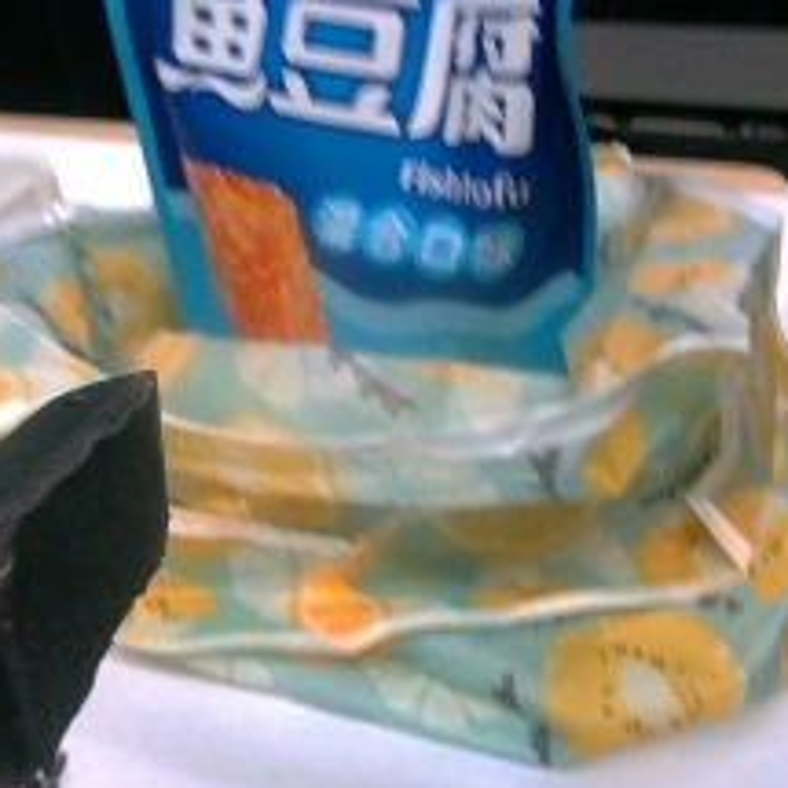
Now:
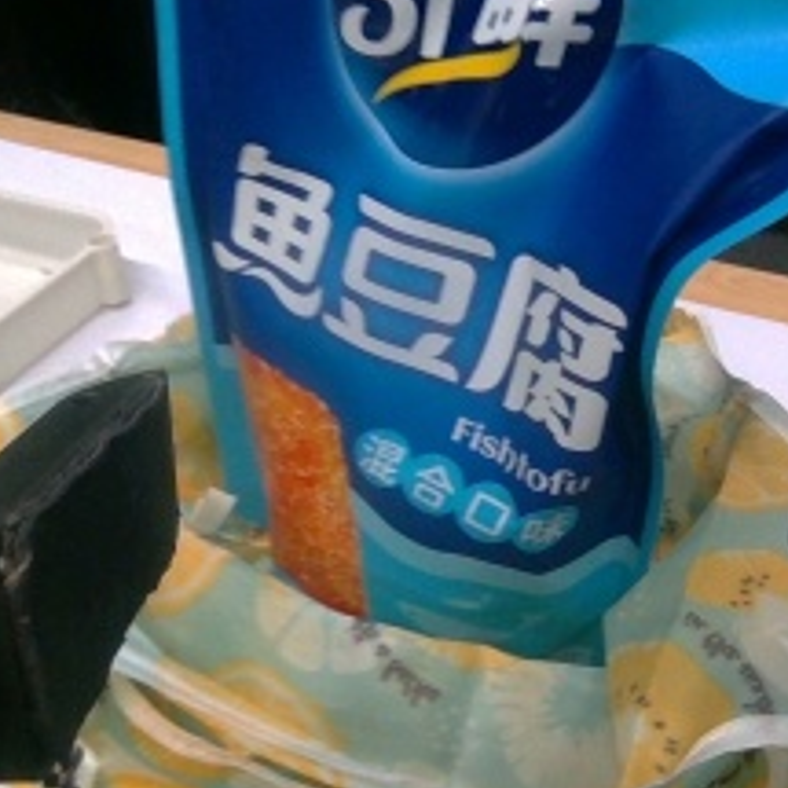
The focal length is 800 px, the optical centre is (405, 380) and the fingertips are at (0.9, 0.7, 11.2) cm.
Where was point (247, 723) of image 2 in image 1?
[239, 463]
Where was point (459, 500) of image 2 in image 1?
[414, 243]
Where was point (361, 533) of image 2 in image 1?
[327, 316]
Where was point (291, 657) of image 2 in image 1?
[274, 397]
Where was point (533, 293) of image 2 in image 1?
[456, 24]
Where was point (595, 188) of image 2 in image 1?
out of view
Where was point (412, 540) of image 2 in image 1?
[376, 303]
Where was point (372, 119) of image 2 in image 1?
out of view
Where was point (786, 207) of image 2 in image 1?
out of view
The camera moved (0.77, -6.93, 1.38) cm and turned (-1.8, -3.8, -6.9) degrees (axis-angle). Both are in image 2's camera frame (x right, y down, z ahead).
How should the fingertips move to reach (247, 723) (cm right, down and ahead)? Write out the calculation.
Same point in image 1: (239, 463)
Lens distortion: small
Without the rotation = (239, 463) rotated by (1.8, 3.8, 6.9) degrees = (287, 420)
Shift in y = 420 - 723 = -303 px
Pixels from centre = 420 - 380 = 40 px
Depth = (focal length * move down - pixels from centre * move ahead) / shift = (800 * (-6.93) - 40 * 1.38) / (-303) = (-5544 - 55.2) / (-303) = -5599.2 / (-303) = 18.5 cm
Right of the camera = (x - centre x) * depth / focal length = (247 - 405) * 18.5 / 800 = -3.7 cm
Down from the camera = (y - centre y) * depth / focal length = (723 - 380) * 18.5 / 800 = 7.9 cm
From the fingertips = (right, down, depth) - fingertips = (-3.7, 7.9, 18.5) - (0.9, 0.7, 11.2) = (-4.6, 7.2, 7.3) cm
If I closed now, would that point be between the fingertips? no
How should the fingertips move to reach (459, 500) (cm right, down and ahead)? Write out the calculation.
Same point in image 1: (414, 243)
Lens distortion: small
Without the rotation = (414, 243) rotated by (1.8, 3.8, 6.9) degrees = (485, 222)
Shift in y = 222 - 500 = -278 px
Pixels from centre = 222 - 380 = -158 px
Depth = (focal length * move down - pixels from centre * move ahead) / shift = (800 * (-6.93) - (-158) * 1.38) / (-278) = (-5544 - (-218.04)) / (-278) = -5325.96 / (-278) = 19.2 cm
Right of the camera = (x - centre x) * depth / focal length = (459 - 405) * 19.2 / 800 = 1.3 cm
Down from the camera = (y - centre y) * depth / focal length = (500 - 380) * 19.2 / 800 = 2.9 cm
From the fingertips = (right, down, depth) - fingertips = (1.3, 2.9, 19.2) - (0.9, 0.7, 11.2) = (0.4, 2.2, 8.0) cm
If I closed now, would that point be between the fingertips? no
